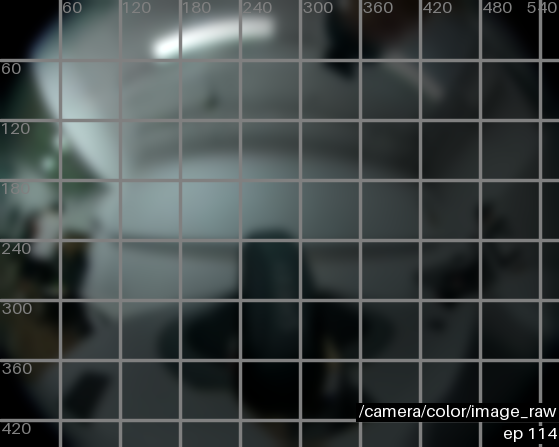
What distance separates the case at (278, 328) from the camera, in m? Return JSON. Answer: {"estimate_m": 0.07}
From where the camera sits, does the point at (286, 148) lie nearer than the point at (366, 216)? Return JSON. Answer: {"estimate": false}
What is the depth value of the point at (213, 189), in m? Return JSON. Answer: {"estimate_m": 1.37}
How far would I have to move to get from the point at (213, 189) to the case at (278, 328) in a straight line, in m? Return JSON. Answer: {"estimate_m": 1.58}
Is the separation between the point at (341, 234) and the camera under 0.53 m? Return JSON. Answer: {"estimate": false}
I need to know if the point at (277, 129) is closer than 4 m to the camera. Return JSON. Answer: {"estimate": true}
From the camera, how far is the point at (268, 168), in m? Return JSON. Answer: {"estimate_m": 1.56}
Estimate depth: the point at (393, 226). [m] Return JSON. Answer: {"estimate_m": 1.29}
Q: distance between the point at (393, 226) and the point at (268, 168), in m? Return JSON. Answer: {"estimate_m": 1.69}
